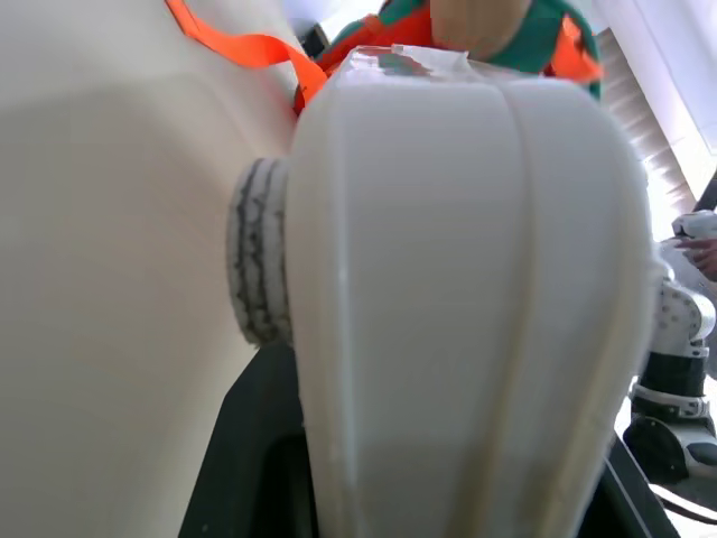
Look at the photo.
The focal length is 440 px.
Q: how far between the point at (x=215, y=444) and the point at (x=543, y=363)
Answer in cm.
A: Around 4.6 centimetres.
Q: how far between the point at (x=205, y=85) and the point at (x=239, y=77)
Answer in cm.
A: Around 5.6 centimetres.
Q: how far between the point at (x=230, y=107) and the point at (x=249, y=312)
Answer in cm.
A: Around 21.0 centimetres.
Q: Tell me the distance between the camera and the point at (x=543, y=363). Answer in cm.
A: Around 5.6 centimetres.
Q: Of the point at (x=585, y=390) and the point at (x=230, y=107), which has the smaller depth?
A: The point at (x=585, y=390).
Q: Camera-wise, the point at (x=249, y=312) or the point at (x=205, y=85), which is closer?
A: The point at (x=249, y=312).
